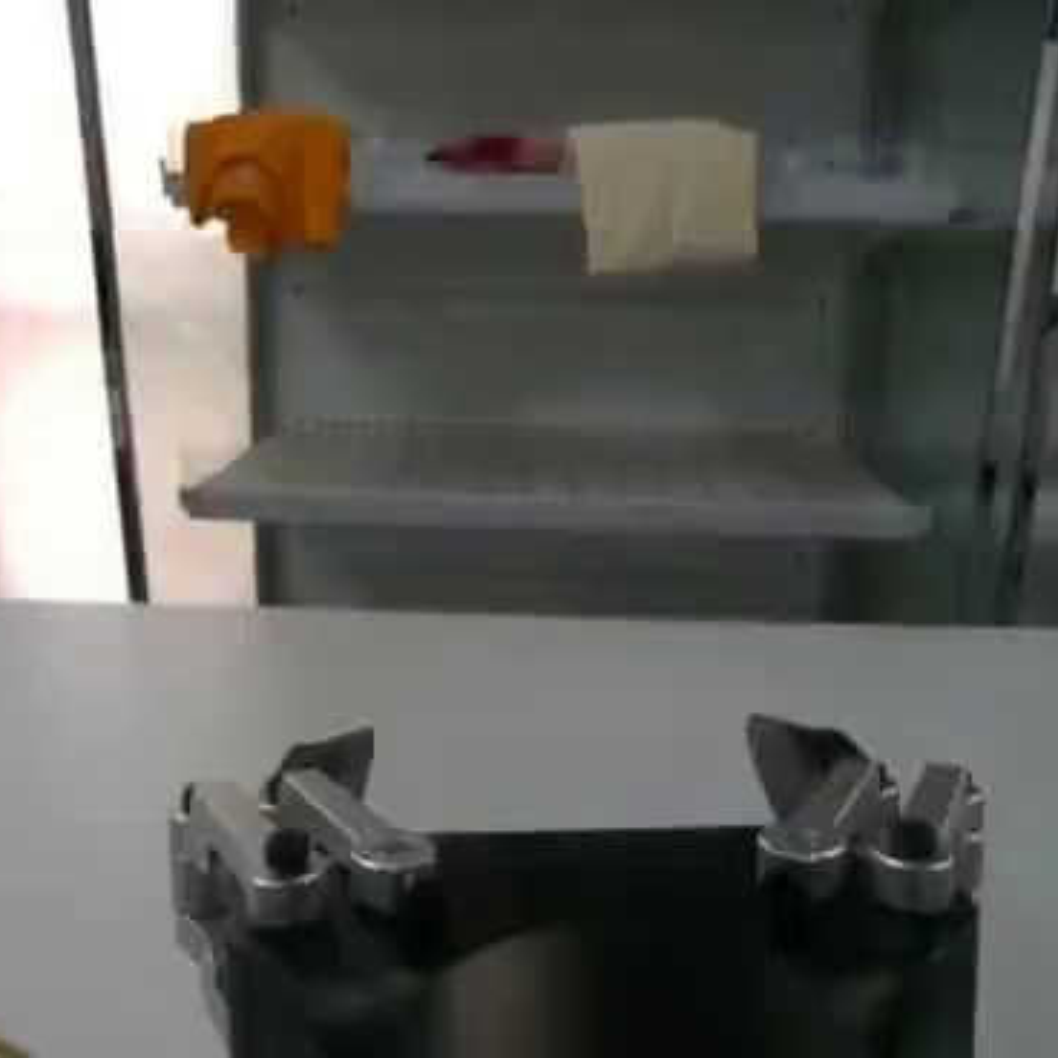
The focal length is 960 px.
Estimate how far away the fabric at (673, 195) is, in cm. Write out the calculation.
Real size ≈ 19.3 cm
Endpoints: (580, 198), (756, 193)
Size in the image = √((756 - 580)² + (198 - 193)²) = 176 px
Distance = focal length × real size / size in the image = 960 × 19.3 / 176 = 105.3 cm
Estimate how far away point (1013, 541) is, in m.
1.041
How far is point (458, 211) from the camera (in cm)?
108.5
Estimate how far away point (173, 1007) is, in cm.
29.1
